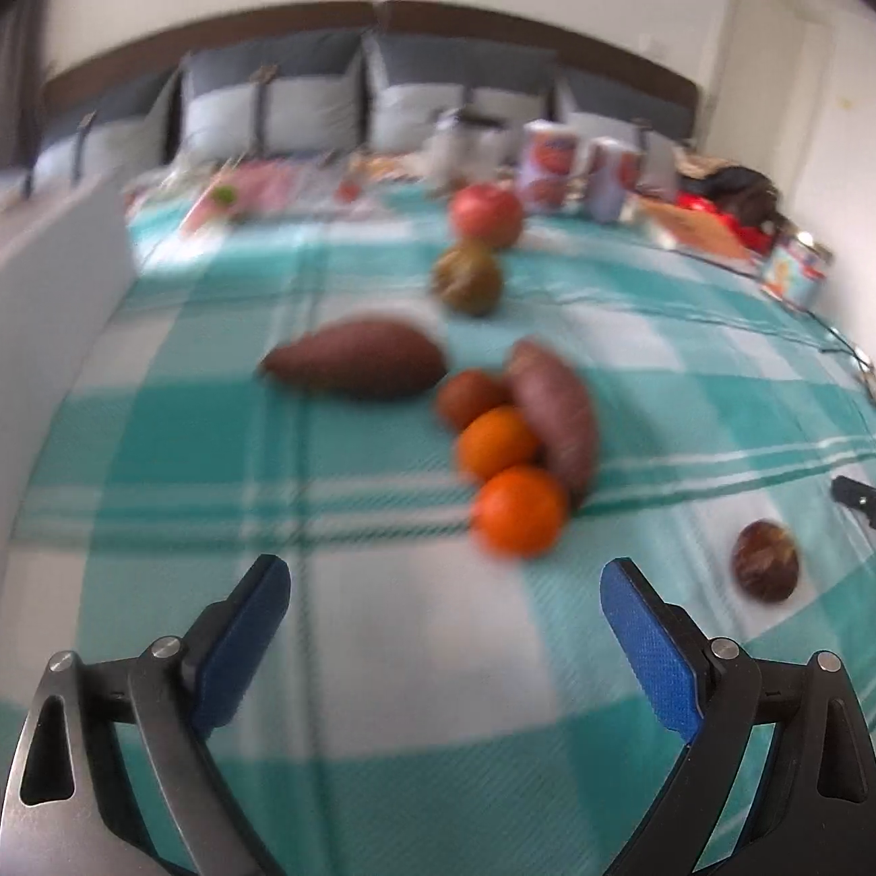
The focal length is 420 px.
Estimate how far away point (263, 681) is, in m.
0.11
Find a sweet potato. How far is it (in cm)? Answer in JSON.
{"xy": [371, 357], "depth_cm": 17.4}
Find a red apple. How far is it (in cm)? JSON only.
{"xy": [483, 211], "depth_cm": 29.9}
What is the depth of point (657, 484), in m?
0.18
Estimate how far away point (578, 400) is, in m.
0.17
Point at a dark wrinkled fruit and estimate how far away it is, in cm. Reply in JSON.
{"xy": [764, 552], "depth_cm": 13.7}
